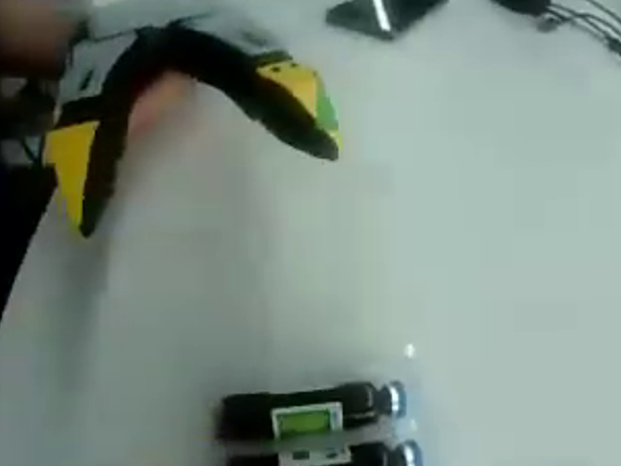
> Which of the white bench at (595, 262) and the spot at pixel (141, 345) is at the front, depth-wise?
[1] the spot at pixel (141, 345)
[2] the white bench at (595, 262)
1
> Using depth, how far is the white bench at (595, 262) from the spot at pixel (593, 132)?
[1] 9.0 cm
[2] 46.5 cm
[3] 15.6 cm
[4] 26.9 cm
3
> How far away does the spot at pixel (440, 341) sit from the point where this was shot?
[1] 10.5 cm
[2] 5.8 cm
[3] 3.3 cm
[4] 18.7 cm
4
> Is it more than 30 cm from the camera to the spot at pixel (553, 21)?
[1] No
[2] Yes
2
